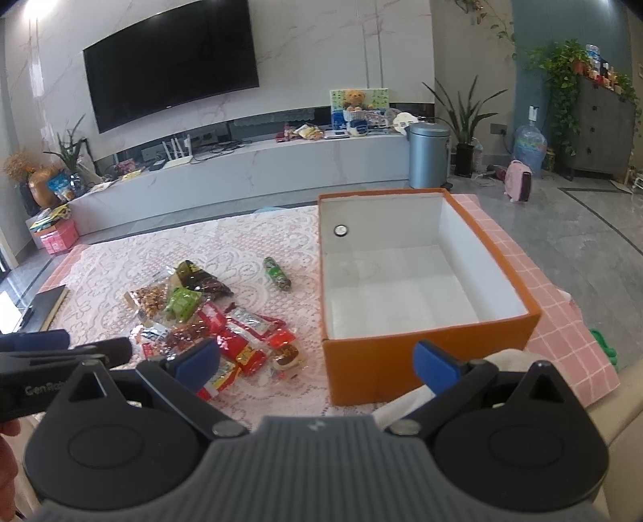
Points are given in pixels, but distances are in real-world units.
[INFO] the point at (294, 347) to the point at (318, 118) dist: 187 centimetres.
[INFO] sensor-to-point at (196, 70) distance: 146 centimetres.
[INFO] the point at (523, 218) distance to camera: 139 centimetres.
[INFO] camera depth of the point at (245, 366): 36 centimetres.
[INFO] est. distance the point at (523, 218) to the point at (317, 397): 163 centimetres.
